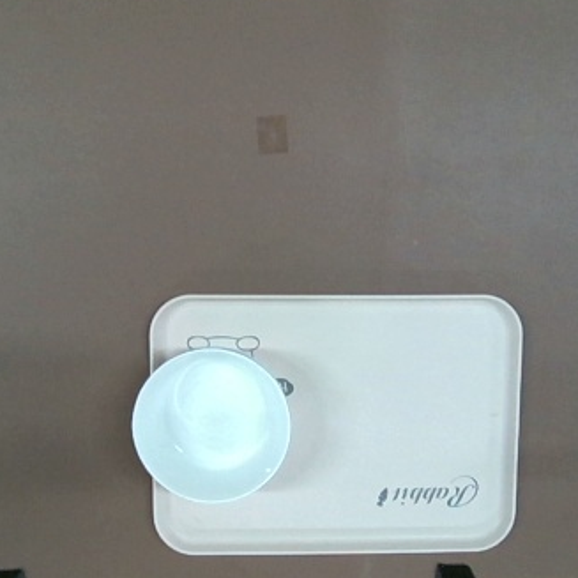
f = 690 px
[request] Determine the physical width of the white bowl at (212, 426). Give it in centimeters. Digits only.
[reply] 12.1
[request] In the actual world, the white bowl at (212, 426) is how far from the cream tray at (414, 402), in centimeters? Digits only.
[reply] 16.9
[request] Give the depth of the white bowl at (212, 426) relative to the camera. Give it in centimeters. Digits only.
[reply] 55.7
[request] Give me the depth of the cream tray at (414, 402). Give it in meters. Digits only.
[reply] 0.576
